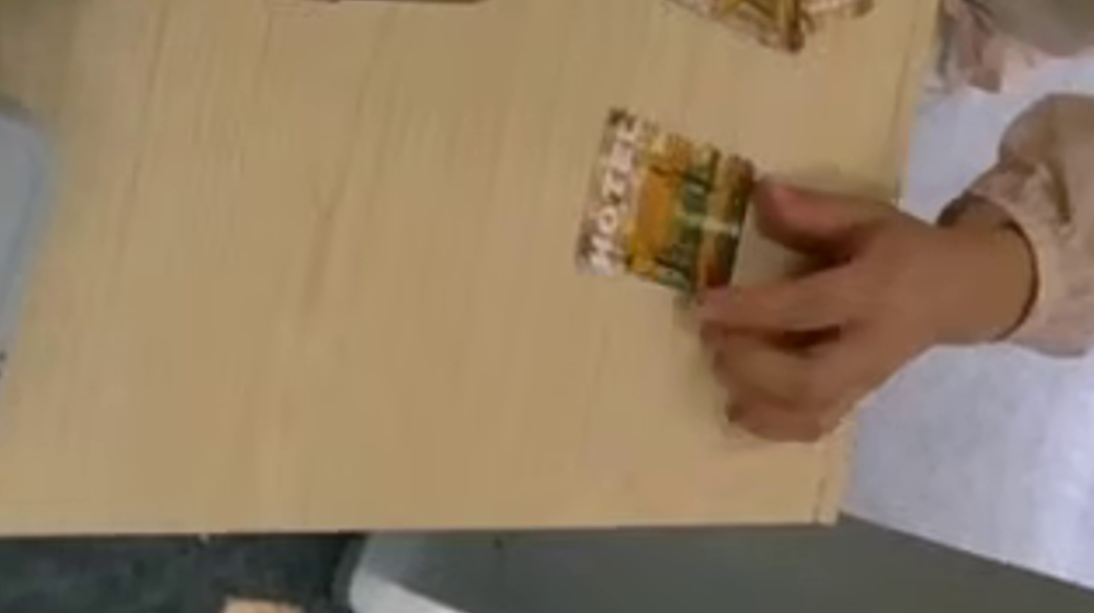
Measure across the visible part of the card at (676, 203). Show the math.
Real span ≈ 5.4 cm
Opposite edges: (652, 285), (695, 142)
Span in pixels = √((695 - 652)² + (285 - 142)²) = 149 px
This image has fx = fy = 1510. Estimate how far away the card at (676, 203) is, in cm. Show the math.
Depth = focal length · real span / span in pixels = 1510 · 5.4 / 149 = 54.7 cm
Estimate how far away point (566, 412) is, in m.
0.509
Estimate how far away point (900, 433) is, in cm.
218.0
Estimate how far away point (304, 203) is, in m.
0.409
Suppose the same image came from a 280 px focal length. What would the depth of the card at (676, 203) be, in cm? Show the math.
Depth = focal length · real span / span in pixels = 280 · 5.4 / 149 = 10.1 cm
